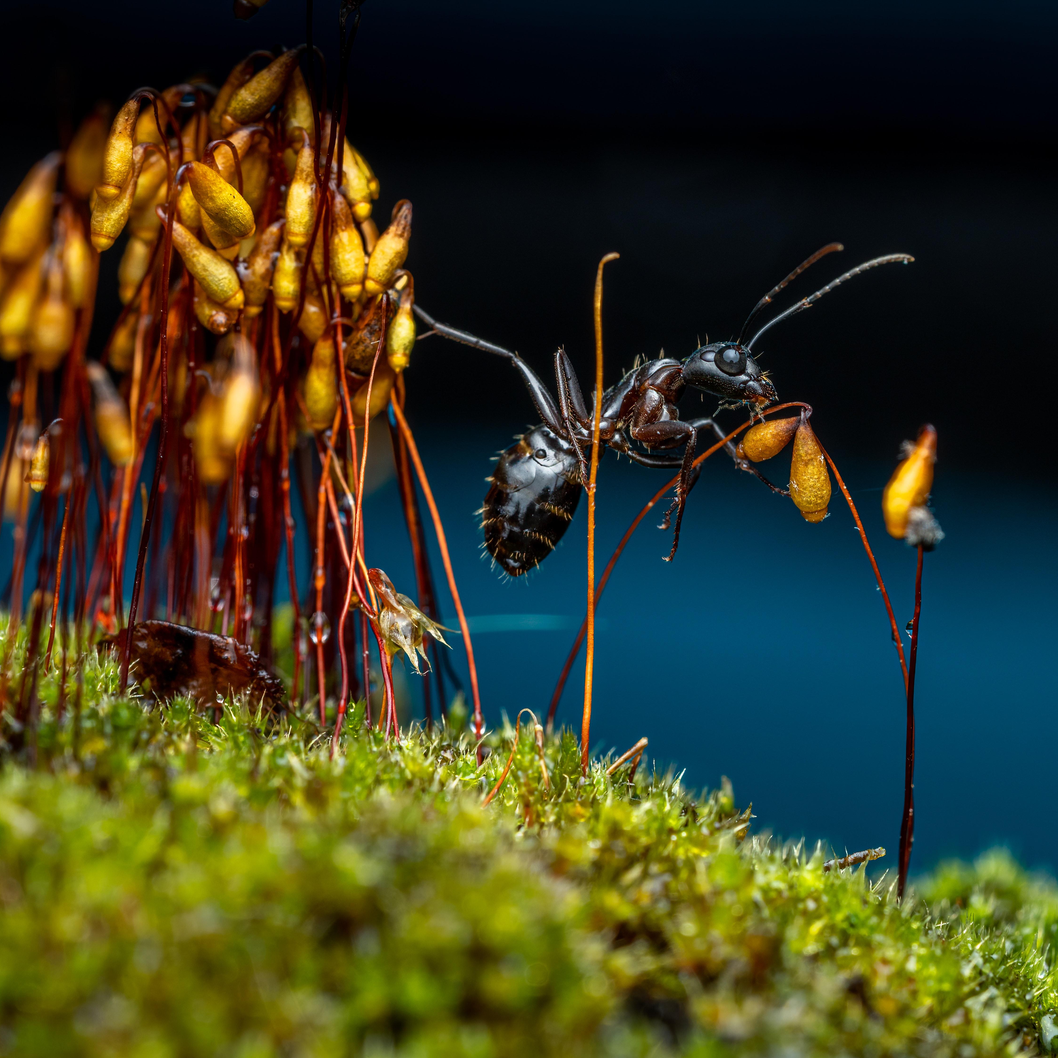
- Work out how far the black ant at (625,423) is from the camera's viewpoint. Round it. Write numbers in words.
- one inch
- Depth estimate for point (111,73), please. Round it. Write numbers in words.
- one inch
- Could you estimate how far point (886,75) is from the camera? Round it. Write numbers in words.
- one inch
- is point (348,187) further away than 0.45 inches from cam
Yes or no?
- yes
- 2 inches: is point (866,726) farther than that from the camera? Yes or no?
- no
